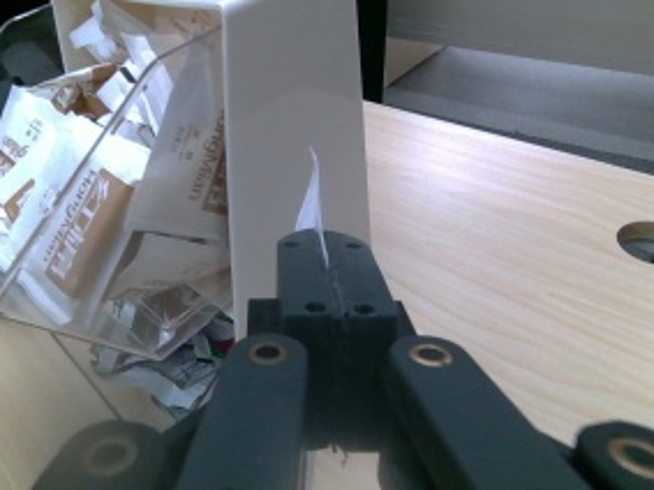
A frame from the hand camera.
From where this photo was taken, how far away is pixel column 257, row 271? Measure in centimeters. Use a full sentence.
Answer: Looking through the camera, pixel column 257, row 271 is about 21.5cm away.
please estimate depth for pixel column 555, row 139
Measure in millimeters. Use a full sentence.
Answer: The distance between the lens and pixel column 555, row 139 is 1809mm.
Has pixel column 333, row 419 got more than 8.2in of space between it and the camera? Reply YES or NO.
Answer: NO
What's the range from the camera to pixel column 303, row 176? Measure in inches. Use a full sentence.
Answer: Pixel column 303, row 176 appears at a camera distance of 8.5in.
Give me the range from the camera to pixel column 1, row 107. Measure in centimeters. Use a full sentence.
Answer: In this image, the depth of pixel column 1, row 107 is roughly 23.2cm.
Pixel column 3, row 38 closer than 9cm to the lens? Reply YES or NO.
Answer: NO
